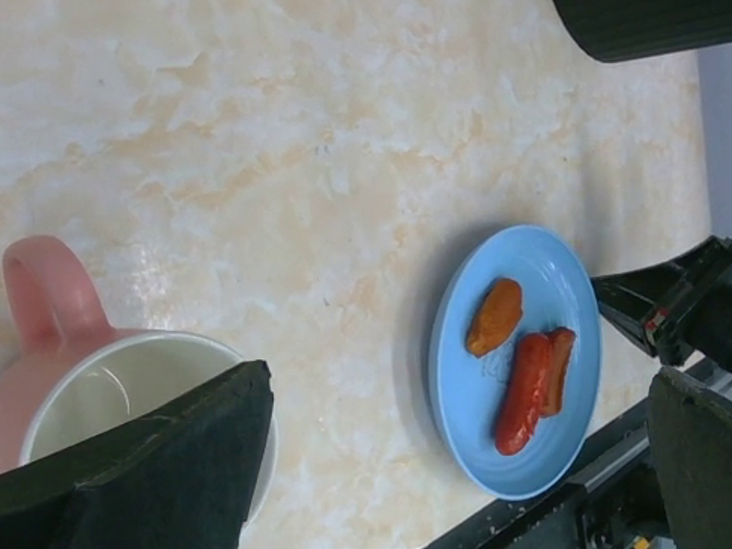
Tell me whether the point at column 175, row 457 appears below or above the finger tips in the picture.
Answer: Below.
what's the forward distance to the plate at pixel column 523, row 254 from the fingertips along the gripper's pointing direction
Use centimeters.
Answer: ~26.3 cm.
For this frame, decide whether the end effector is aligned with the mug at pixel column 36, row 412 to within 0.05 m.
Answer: No.
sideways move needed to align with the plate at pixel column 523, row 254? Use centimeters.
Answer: 5.3 cm to the right.
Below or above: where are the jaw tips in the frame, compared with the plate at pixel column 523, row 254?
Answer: Below.
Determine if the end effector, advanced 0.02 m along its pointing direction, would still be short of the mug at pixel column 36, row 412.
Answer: No.
